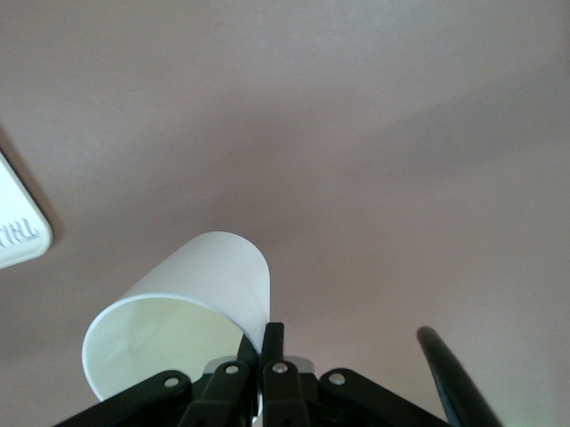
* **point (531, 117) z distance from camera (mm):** 328
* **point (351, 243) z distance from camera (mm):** 386
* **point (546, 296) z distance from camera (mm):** 407
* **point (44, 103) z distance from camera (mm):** 335
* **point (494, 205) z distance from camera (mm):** 364
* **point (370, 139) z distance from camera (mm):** 340
